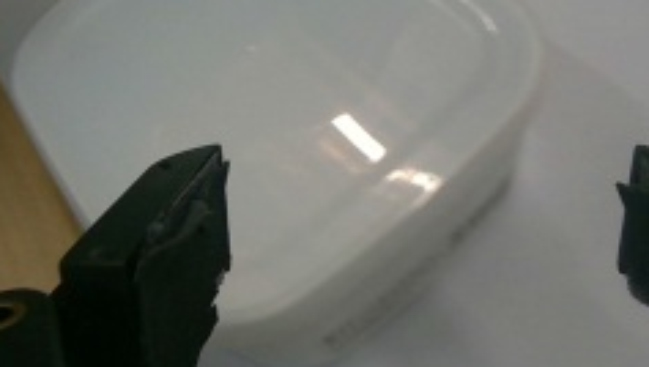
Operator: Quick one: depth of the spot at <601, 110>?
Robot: It's 196mm away.
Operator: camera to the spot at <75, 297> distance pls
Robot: Its depth is about 71mm.
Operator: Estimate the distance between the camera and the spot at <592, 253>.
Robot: Close to 175mm.
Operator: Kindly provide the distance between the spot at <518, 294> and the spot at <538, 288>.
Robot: Best guess: 6mm.
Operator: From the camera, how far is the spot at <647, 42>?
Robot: I'd estimate 203mm.
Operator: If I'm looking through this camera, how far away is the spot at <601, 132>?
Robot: Depth: 192mm.
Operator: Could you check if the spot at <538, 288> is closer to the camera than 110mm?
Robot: No
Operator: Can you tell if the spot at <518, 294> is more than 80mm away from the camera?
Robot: Yes
